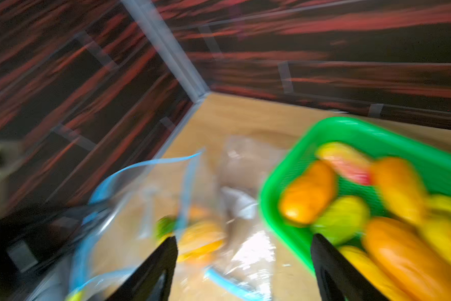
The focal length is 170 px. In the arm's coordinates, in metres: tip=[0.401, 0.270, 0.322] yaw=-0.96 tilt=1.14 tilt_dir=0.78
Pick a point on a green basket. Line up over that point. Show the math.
Green basket: pixel (369, 137)
Spot straight below the gripper: (296, 274)
Offset right in the picture: about 0.182 m
Offset up in the picture: about 0.197 m
Picture right, in the arm's axes = (cos(yaw), sin(yaw)) = (cos(-0.96), sin(-0.96)) = (0.574, -0.819)
Picture up, in the arm's axes = (-sin(yaw), cos(yaw)) = (0.819, 0.574)
Move = offset right * picture right + offset up * picture up = 0.182 * (0.574, -0.819) + 0.197 * (0.819, 0.574) = (0.266, -0.036) m
Goal = tip + move = (0.401, 0.270) + (0.266, -0.036) = (0.667, 0.234) m
Length of the move = sqrt(0.266^2 + (-0.036)^2) = 0.268 m
Lined up before moving (within 0.02 m)? 0.268 >= 0.02, so no
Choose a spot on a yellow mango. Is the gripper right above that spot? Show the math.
Yellow mango: pixel (396, 179)
Spot straight below the gripper: (296, 274)
Offset right in the picture: about 0.191 m
Offset up in the picture: about 0.116 m
Picture right, in the arm's axes = (cos(yaw), sin(yaw)) = (cos(-0.96), sin(-0.96)) = (0.574, -0.819)
Picture up, in the arm's axes = (-sin(yaw), cos(yaw)) = (0.819, 0.574)
Move = offset right * picture right + offset up * picture up = 0.191 * (0.574, -0.819) + 0.116 * (0.819, 0.574) = (0.205, -0.090) m
Goal = tip + move = (0.401, 0.270) + (0.205, -0.090) = (0.606, 0.180) m
Length of the move = sqrt(0.205^2 + (-0.090)^2) = 0.224 m
Lined up (within 0.02 m)? 0.224 >= 0.02, so no
